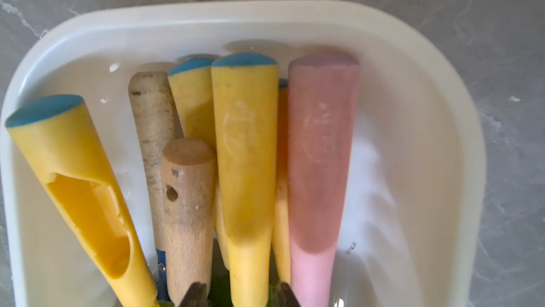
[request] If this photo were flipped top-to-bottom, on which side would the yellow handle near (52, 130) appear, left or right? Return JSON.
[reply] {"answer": "left"}
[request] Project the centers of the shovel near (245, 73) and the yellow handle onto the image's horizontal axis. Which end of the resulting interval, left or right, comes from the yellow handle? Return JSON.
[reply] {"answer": "left"}
